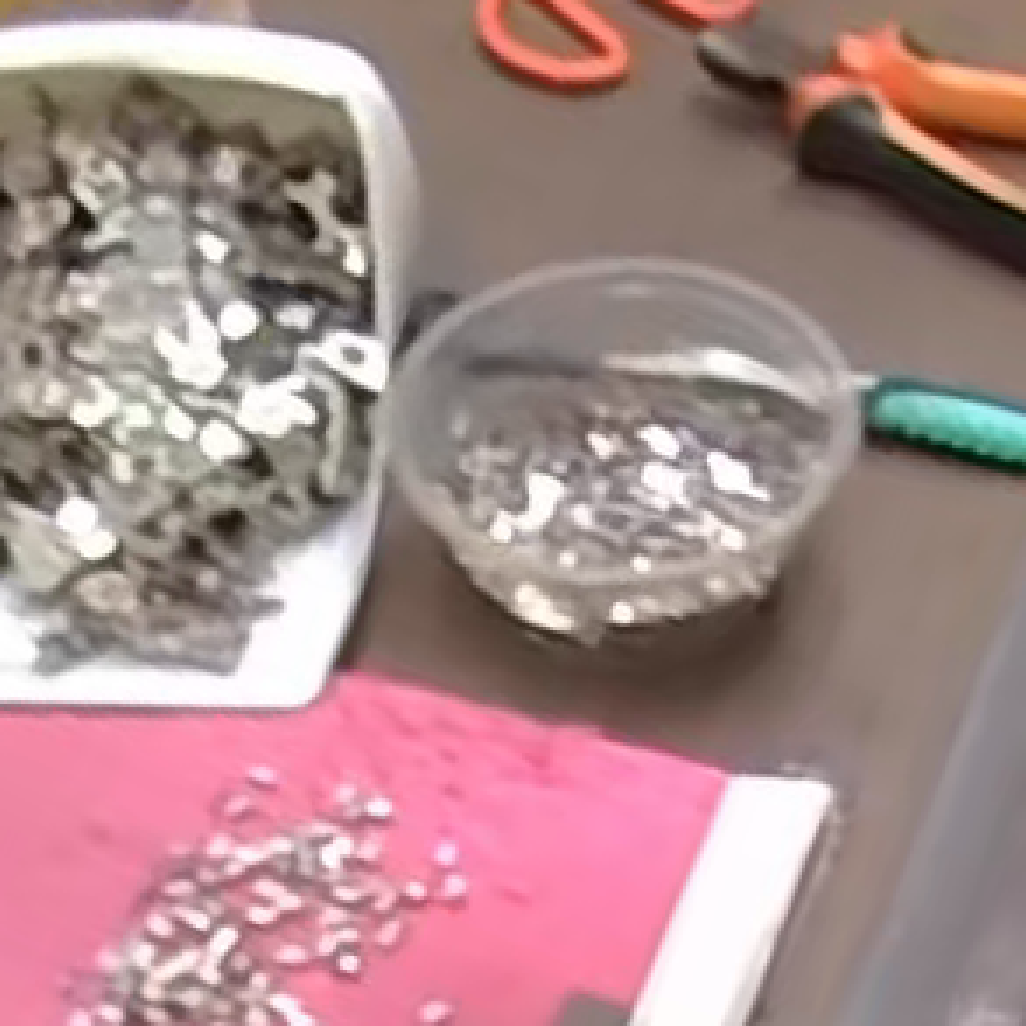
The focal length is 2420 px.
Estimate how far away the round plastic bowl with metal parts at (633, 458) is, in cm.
58.5
